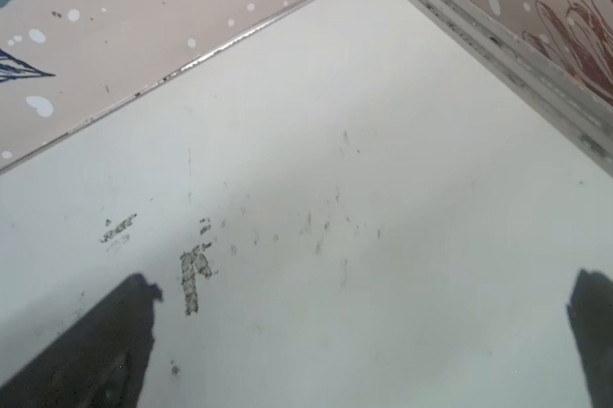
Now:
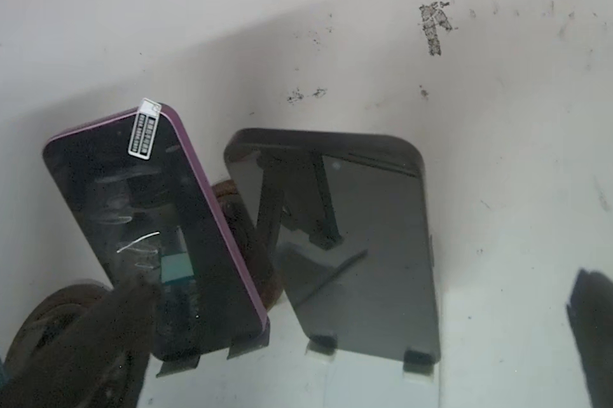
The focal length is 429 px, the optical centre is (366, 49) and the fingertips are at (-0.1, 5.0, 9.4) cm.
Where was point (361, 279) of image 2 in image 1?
out of view
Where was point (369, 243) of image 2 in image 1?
out of view
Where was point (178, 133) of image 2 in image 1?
out of view
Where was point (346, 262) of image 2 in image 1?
out of view
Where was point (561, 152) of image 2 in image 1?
[317, 404]
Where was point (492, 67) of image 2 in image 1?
[250, 311]
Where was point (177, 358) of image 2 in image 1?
out of view
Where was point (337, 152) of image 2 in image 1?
out of view
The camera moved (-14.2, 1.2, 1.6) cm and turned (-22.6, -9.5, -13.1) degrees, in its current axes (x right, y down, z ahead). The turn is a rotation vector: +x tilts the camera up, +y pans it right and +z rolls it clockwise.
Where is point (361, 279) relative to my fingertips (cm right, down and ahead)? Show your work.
Same point in image 1: out of view, so can't triangulate
Estimated depth ~ 18.3 cm
Right of the camera ~ -0.2 cm
Down from the camera ~ 9.2 cm
From the fingertips = (right, down, depth) - fingertips = (-0.2, 9.2, 18.3) - (-0.1, 5.0, 9.4) = (-0.1, 4.2, 8.9) cm
Between the fingers? no
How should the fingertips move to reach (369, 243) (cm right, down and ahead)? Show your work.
Same point in image 1: out of view, so can't triangulate
Estimated depth ~ 16.6 cm
Right of the camera ~ 0.1 cm
Down from the camera ~ 7.1 cm
From the fingertips = (right, down, depth) - fingertips = (0.1, 7.1, 16.6) - (-0.1, 5.0, 9.4) = (0.2, 2.1, 7.2) cm
Between the fingers? no
